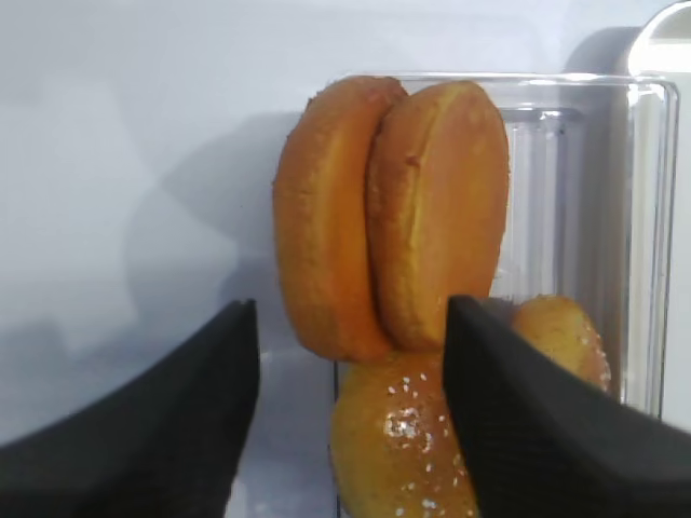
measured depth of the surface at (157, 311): 230 mm
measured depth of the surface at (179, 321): 232 mm
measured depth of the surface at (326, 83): 229 mm
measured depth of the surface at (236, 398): 101 mm
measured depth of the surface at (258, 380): 123 mm
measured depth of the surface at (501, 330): 100 mm
